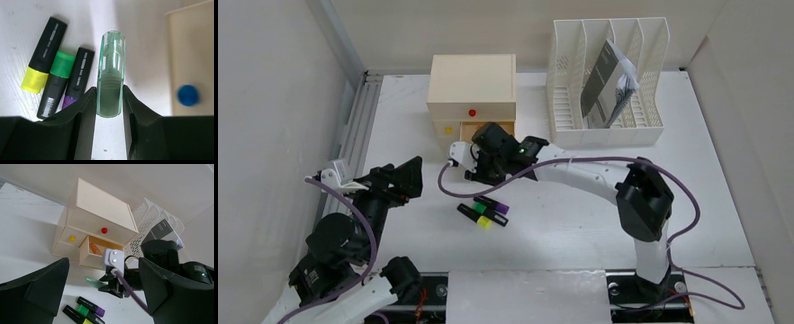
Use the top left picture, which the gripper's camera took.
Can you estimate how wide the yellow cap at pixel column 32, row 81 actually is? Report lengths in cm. 2.7
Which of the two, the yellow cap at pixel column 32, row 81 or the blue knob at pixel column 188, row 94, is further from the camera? yellow cap
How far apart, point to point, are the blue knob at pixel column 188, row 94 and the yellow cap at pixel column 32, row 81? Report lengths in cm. 18.6
